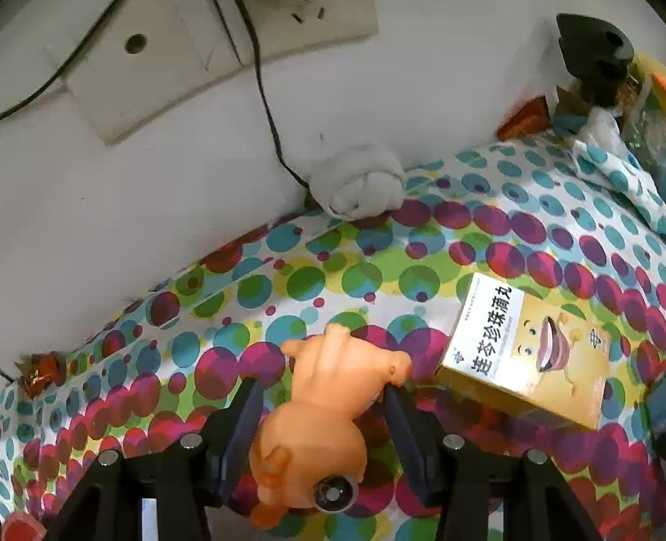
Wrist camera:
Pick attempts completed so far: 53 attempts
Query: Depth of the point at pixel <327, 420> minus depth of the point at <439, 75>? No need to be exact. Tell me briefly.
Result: That's about -84 mm.
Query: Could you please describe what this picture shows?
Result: A black two-fingered gripper is around an orange toy-like figure on a colourful dotted cloth, with a yellow and white box to its right and wall sockets above.
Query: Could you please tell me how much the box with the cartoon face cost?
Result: I can't tell its price from the photo.
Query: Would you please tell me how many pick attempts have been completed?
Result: 53 attempts
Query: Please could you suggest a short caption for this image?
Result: Gripper over a polka-dot cloth
